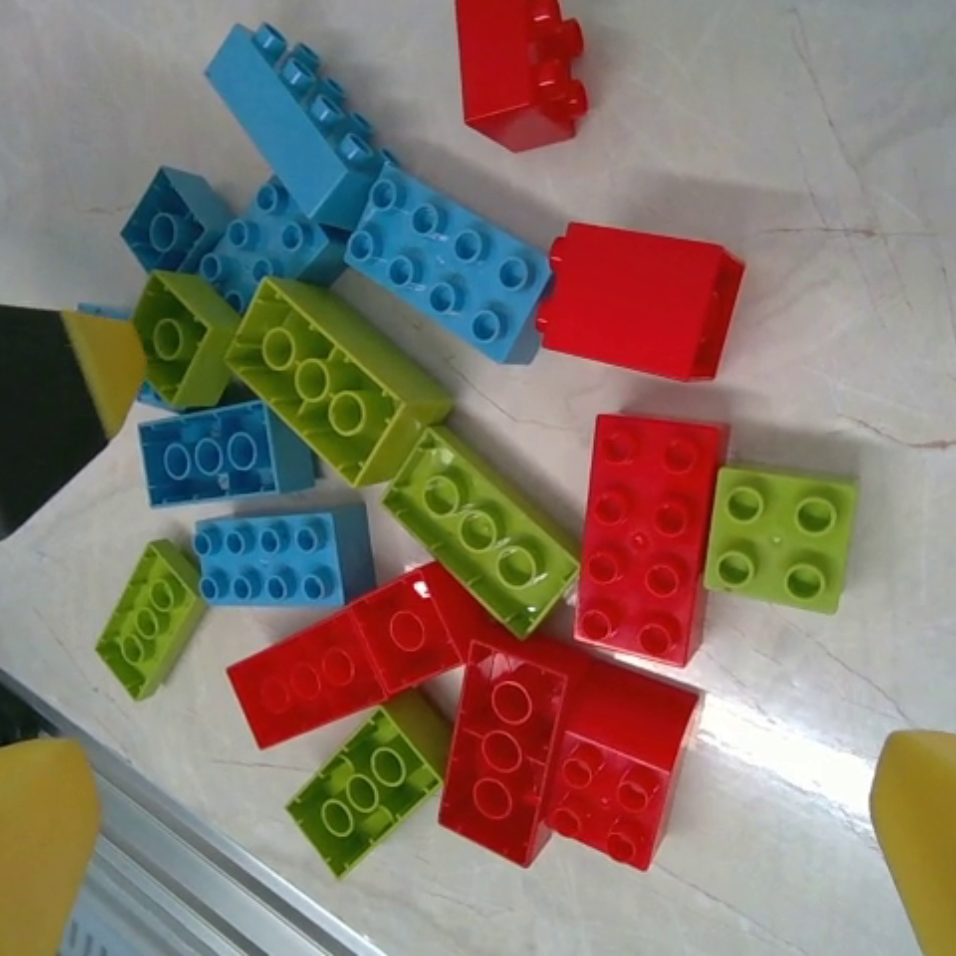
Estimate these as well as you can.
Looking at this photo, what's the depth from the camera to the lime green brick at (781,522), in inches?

7.4 in.

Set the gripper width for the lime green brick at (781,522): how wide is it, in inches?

1.2 in.

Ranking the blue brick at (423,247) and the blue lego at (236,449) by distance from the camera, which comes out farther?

The blue lego.

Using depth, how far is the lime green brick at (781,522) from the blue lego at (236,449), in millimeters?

176 mm.

